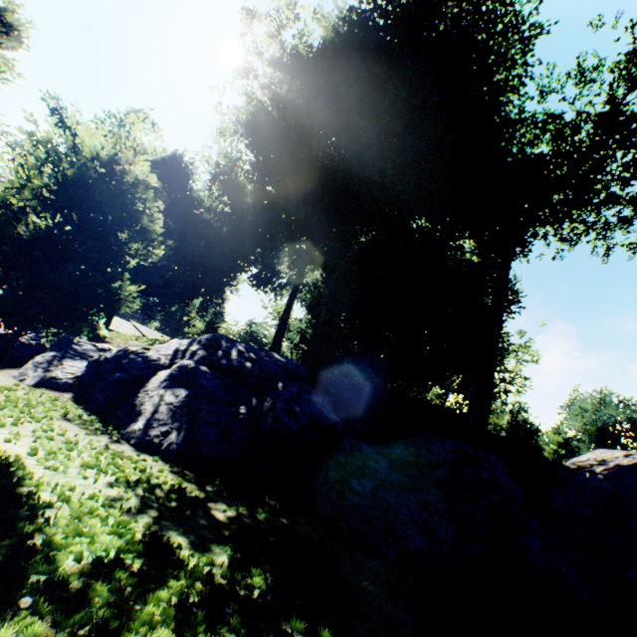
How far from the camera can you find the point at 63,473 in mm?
4035

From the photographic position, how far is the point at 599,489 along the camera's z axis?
8.02 meters

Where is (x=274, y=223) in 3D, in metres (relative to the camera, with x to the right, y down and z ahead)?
(-3.25, -6.98, 23.38)

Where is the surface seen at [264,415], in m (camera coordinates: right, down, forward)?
(-1.25, 2.23, 7.31)

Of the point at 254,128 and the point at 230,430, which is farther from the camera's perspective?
the point at 254,128

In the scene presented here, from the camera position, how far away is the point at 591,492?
26.5 feet

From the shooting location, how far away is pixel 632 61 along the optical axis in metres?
12.8

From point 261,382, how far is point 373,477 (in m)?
3.76

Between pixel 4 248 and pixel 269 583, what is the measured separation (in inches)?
213

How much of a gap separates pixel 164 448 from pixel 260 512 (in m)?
2.33

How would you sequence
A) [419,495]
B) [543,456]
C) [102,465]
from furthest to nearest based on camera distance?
[543,456]
[419,495]
[102,465]

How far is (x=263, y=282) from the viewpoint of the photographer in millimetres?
28797

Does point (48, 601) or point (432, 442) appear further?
point (432, 442)

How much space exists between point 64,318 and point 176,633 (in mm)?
4315

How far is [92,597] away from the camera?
2.28 meters

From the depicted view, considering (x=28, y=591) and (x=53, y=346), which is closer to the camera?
(x=28, y=591)

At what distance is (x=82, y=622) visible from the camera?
2.05 m

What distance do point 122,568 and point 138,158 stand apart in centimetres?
566

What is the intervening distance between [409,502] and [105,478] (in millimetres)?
5141

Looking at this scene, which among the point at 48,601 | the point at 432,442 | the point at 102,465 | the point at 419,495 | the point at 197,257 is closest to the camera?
the point at 48,601

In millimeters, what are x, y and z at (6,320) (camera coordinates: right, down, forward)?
(-4386, 35, 4477)

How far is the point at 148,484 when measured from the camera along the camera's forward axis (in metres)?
4.61

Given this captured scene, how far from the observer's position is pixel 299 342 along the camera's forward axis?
39.8m
